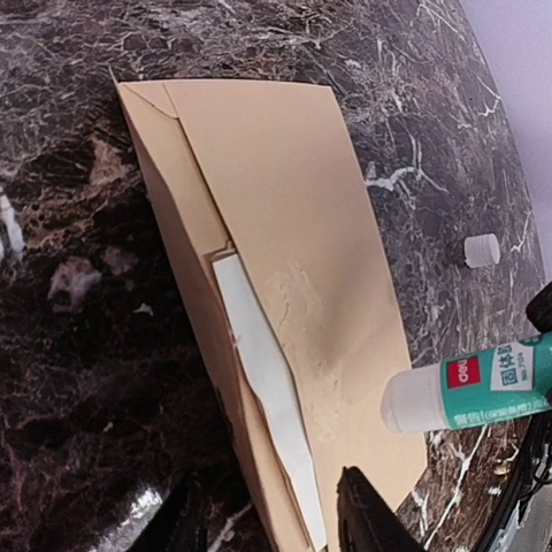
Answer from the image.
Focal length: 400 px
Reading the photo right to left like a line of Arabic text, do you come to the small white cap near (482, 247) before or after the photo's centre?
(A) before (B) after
(A)
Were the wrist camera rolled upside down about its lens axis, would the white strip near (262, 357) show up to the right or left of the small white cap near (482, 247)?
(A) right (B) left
(A)
